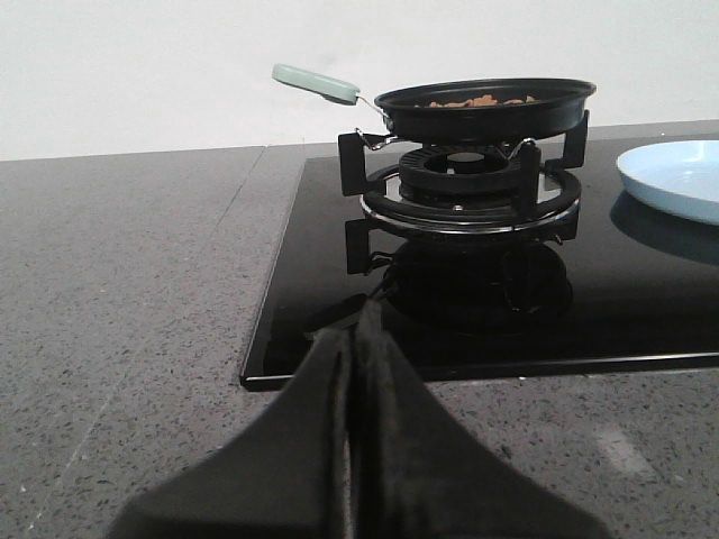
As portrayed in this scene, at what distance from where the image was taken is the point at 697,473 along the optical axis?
195mm

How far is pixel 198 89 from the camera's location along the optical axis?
2.282 ft

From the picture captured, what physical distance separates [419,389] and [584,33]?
704 mm

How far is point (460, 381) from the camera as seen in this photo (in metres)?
0.25

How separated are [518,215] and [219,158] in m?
0.41

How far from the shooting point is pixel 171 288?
0.35 meters

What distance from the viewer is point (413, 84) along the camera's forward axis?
27.60 inches

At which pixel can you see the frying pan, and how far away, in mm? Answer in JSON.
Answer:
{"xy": [483, 108], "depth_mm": 365}

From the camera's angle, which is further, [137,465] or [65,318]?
[65,318]

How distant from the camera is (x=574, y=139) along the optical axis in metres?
0.48

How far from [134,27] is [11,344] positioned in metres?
0.48

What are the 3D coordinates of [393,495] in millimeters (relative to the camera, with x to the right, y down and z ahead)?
(4, 30, 67)

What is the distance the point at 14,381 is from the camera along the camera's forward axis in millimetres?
271

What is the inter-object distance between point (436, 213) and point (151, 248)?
21.6cm

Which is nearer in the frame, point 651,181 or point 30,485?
point 30,485

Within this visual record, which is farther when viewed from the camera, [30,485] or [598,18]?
[598,18]

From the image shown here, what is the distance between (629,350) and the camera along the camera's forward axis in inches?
10.08

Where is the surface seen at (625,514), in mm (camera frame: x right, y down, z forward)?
(86, 88, 181)
